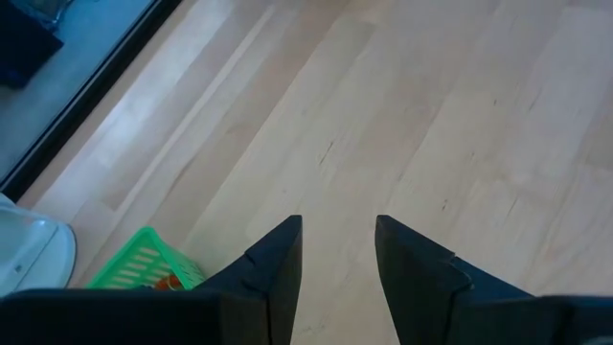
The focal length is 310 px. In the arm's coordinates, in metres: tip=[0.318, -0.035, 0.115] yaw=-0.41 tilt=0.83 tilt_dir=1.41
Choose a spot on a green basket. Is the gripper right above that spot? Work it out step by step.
Green basket: pixel (147, 260)
Where the gripper would land: (370, 277)
Error right in the picture ≈ -0.163 m
Error up in the picture ≈ 0.013 m
Picture right, in the arm's axes = (cos(yaw), sin(yaw)) = (cos(-0.41), sin(-0.41)) = (0.917, -0.399)
Picture up, in the arm's axes = (-sin(yaw), cos(yaw)) = (0.399, 0.917)
Move = error right * picture right + error up * picture up = -0.163 * (0.917, -0.399) + 0.013 * (0.399, 0.917) = (-0.144, 0.077) m
Goal = tip + move = (0.318, -0.035) + (-0.144, 0.077) = (0.174, 0.042) m
Length of the move = sqrt((-0.144)^2 + 0.077^2) = 0.163 m
Lined up (within 0.02 m)? 0.163 >= 0.02, so no
